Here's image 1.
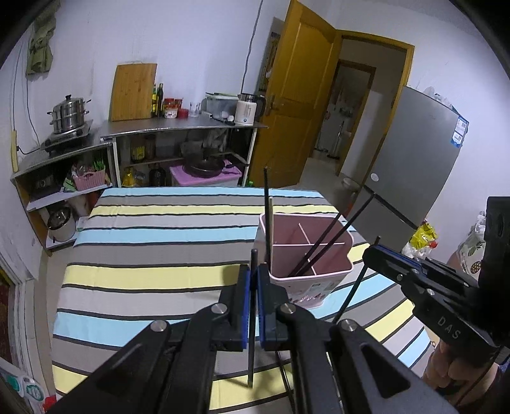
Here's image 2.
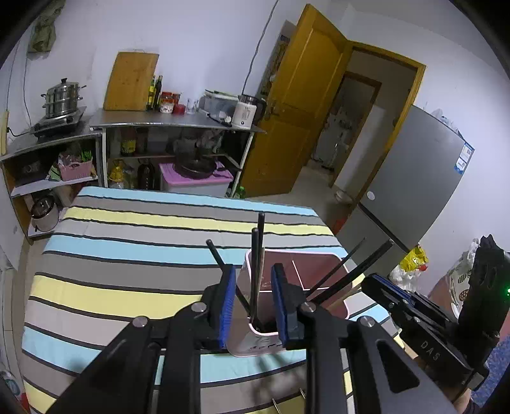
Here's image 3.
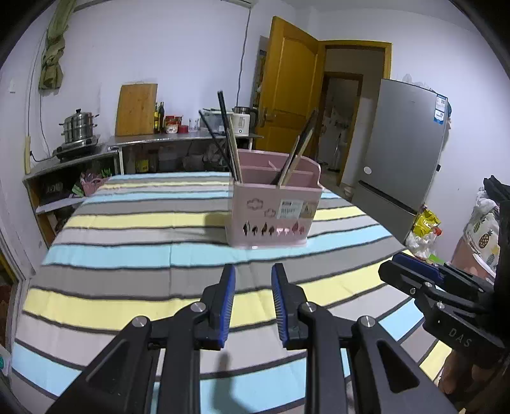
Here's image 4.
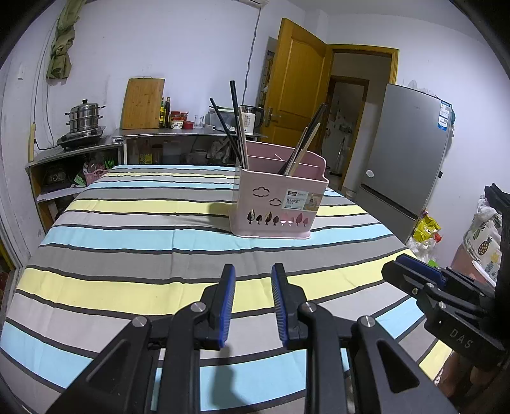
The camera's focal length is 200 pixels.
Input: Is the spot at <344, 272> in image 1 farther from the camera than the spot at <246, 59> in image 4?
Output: no
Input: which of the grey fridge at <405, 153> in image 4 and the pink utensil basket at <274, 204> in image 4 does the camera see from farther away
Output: the grey fridge
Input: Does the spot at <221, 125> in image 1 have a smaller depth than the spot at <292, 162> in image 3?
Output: no
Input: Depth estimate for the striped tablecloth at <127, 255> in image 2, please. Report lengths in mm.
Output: about 297 millimeters
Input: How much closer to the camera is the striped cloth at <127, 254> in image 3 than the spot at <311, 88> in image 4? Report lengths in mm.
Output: 1368 millimeters
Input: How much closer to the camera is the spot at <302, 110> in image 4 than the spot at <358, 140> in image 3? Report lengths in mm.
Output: 829 millimeters
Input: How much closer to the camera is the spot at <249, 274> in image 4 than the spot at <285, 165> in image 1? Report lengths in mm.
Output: 1766 millimeters
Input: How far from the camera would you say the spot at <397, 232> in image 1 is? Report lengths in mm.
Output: about 1010 millimeters
